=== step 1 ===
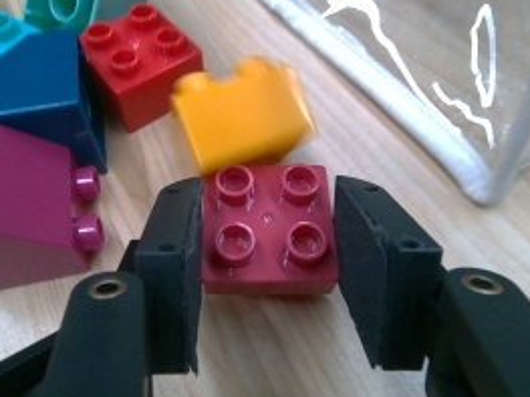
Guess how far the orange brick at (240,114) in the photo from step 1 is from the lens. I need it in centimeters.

11.7 cm

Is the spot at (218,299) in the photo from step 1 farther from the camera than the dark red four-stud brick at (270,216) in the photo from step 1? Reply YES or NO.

YES

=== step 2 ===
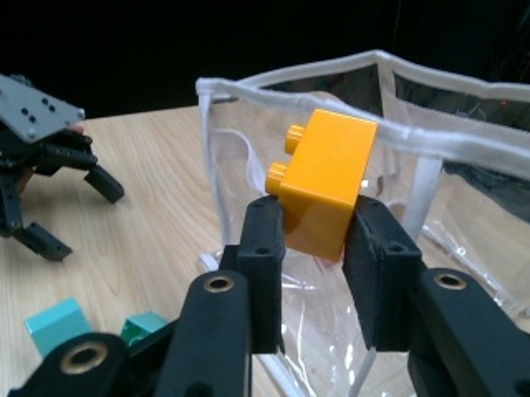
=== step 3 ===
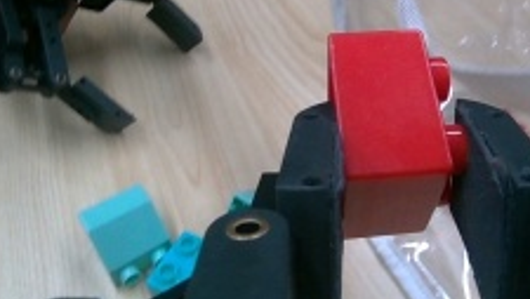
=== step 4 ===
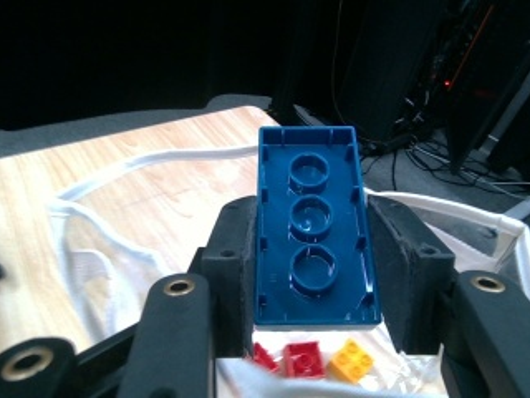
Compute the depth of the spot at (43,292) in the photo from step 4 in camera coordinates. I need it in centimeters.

35.7 cm

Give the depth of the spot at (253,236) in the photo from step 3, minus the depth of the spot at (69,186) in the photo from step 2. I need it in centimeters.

-33.9 cm

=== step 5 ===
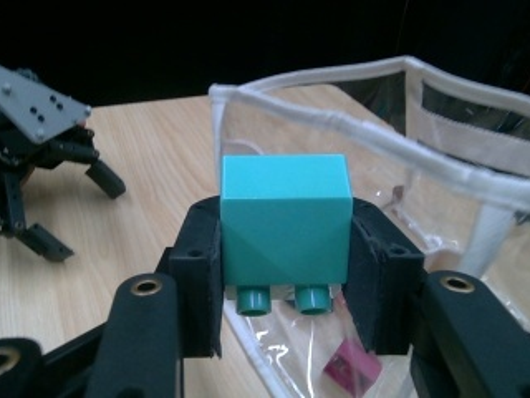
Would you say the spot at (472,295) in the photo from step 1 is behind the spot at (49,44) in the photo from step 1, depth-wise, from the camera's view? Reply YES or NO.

NO

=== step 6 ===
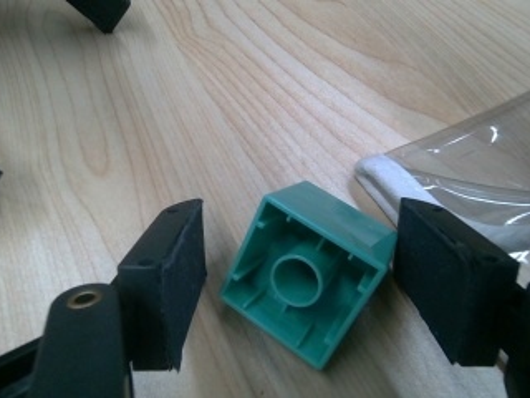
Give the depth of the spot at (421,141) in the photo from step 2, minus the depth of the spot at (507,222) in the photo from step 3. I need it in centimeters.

7.3 cm

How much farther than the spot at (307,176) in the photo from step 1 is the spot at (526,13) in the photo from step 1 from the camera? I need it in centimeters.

8.6 cm

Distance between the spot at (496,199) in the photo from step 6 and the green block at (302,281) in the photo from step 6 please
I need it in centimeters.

7.6 cm

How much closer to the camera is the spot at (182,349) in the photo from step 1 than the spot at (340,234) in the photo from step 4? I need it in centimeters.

2.6 cm

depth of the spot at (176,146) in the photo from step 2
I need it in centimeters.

49.5 cm

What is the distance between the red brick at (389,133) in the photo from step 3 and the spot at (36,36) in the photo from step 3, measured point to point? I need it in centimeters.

26.7 cm

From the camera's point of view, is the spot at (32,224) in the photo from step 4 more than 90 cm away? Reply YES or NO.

NO

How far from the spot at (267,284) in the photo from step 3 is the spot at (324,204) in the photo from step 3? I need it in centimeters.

1.8 cm

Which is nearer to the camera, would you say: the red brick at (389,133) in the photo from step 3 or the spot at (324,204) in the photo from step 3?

the spot at (324,204) in the photo from step 3

